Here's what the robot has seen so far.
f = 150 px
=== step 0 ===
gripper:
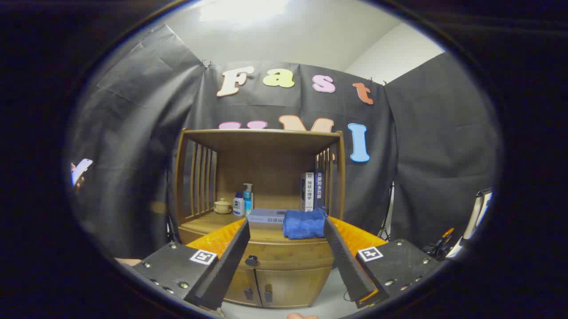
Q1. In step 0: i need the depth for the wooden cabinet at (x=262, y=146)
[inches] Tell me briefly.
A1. Maybe 24.5 inches.

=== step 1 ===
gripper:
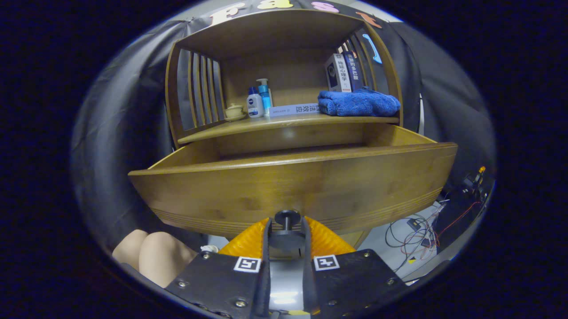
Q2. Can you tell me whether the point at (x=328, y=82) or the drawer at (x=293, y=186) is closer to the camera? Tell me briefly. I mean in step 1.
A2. The drawer at (x=293, y=186), it seems.

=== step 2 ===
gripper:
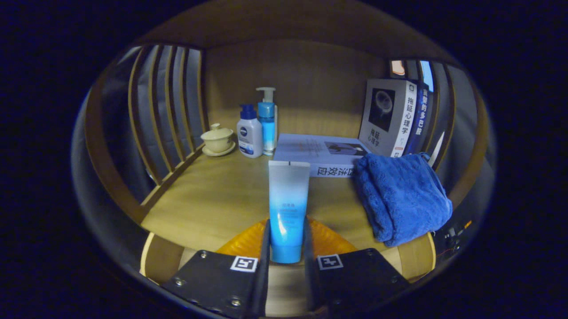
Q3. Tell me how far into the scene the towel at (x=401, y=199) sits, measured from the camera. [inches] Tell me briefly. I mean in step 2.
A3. Looks like 5.5 inches.

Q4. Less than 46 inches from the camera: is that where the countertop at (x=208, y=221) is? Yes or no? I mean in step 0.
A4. yes

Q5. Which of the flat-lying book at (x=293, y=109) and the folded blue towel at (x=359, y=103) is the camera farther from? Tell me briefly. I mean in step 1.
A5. the flat-lying book

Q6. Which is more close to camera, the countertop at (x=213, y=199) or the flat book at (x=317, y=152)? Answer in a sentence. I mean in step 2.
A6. That's the countertop.

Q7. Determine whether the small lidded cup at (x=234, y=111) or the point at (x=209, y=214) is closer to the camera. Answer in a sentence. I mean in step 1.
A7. The point at (x=209, y=214) is nearer.

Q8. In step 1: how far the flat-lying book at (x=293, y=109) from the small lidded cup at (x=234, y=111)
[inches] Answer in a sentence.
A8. I get 8.9 inches.

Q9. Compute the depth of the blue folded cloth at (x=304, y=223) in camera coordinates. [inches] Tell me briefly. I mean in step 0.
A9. About 16.6 inches from the camera.

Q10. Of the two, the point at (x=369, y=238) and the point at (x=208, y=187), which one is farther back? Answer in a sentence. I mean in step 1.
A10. The more distant is the point at (x=369, y=238).

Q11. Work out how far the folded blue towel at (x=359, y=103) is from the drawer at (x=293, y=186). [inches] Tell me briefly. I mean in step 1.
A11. 9.1 inches or so.

